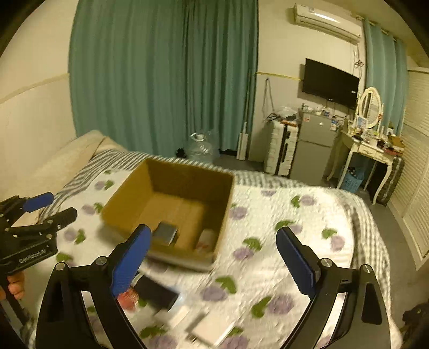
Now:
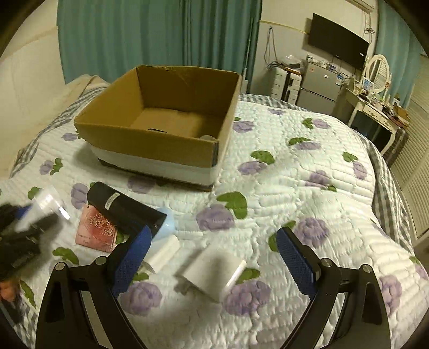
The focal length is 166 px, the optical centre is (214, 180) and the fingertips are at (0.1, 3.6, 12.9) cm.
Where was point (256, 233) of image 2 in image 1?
[243, 304]
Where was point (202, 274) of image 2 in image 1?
[204, 331]
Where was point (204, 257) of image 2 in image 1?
[206, 321]
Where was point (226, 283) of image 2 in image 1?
[220, 336]
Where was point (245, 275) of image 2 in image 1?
[233, 331]
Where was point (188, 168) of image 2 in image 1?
[194, 263]
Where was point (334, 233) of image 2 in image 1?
[297, 305]
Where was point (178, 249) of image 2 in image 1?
[187, 313]
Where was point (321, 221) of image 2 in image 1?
[290, 297]
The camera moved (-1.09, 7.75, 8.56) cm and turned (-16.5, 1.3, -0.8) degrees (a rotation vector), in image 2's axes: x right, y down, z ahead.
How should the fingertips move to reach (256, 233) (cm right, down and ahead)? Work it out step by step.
Match in image 1: (243, 304)
Lens distortion: too large to triangulate
Estimated depth ≈ 19.8 cm
Right of the camera ≈ 5.3 cm
Down from the camera ≈ 6.7 cm
Offset = (right, down, depth) - fingertips = (5.3, 6.7, 19.8) - (0.1, 3.6, 12.9) = (5.2, 3.1, 6.9) cm
Between the fingers? no
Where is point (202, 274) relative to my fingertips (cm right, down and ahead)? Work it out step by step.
Match in image 1: (204, 331)
Lens distortion: too large to triangulate
Estimated depth ≈ 14.8 cm
Right of the camera ≈ -1.2 cm
Down from the camera ≈ 9.5 cm
Offset = (right, down, depth) - fingertips = (-1.2, 9.5, 14.8) - (0.1, 3.6, 12.9) = (-1.3, 5.9, 1.9) cm
Between the fingers? no
